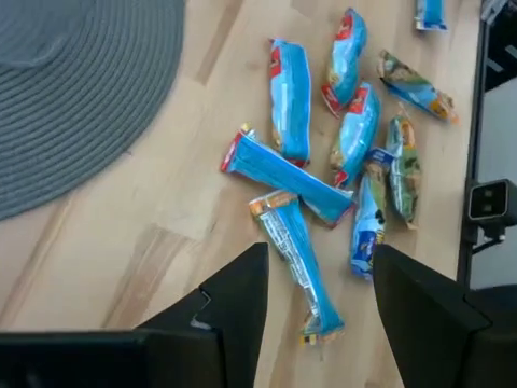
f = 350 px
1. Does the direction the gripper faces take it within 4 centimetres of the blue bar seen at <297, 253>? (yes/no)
no
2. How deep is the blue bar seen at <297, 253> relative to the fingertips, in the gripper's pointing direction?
~15.0 centimetres
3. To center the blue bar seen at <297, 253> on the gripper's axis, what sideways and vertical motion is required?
left: 0.4 centimetres, then down: 8.2 centimetres
